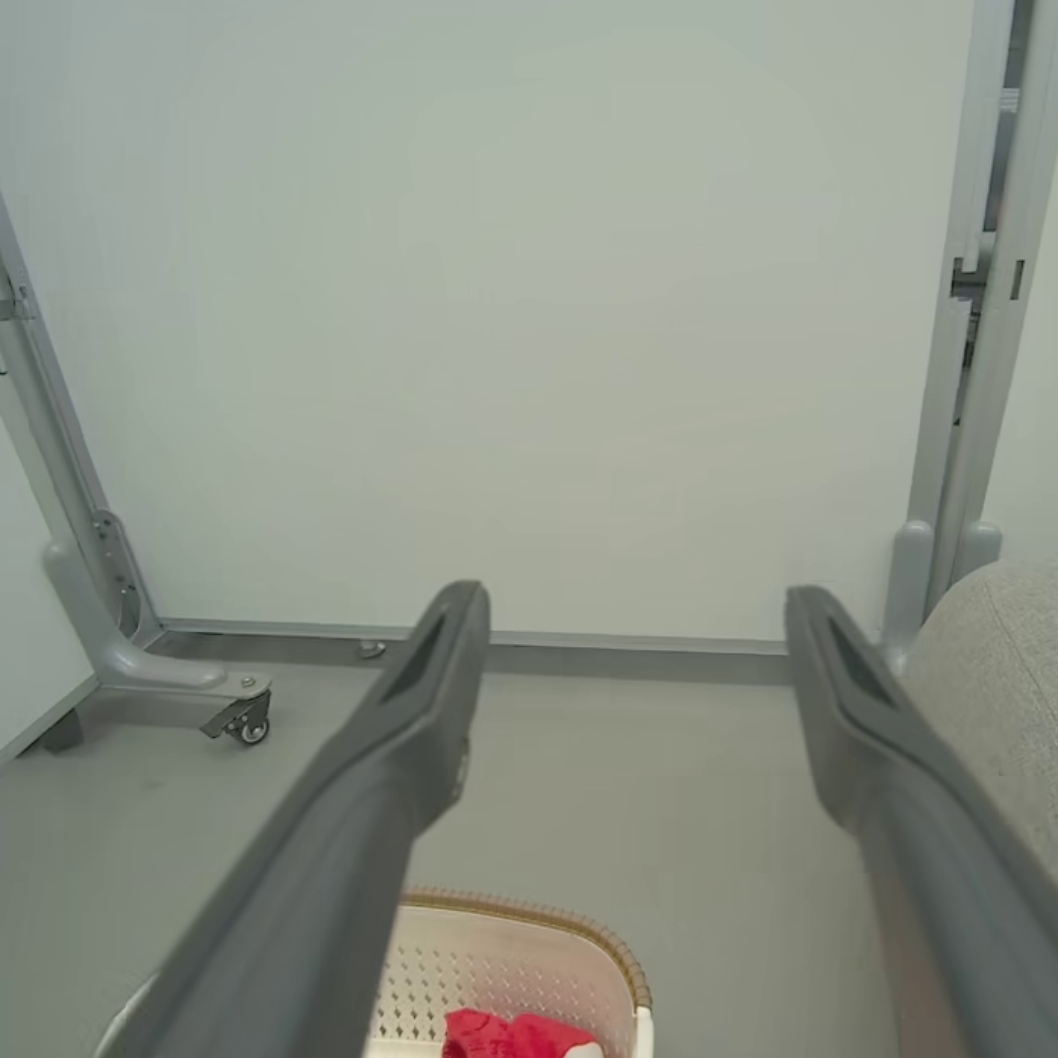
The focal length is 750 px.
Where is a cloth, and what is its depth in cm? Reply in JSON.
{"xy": [507, 1055], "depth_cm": 44.8}
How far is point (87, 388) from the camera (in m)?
0.804
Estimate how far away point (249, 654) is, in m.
0.988
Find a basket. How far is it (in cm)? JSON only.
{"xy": [499, 957], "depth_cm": 48.1}
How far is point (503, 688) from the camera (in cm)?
89.8
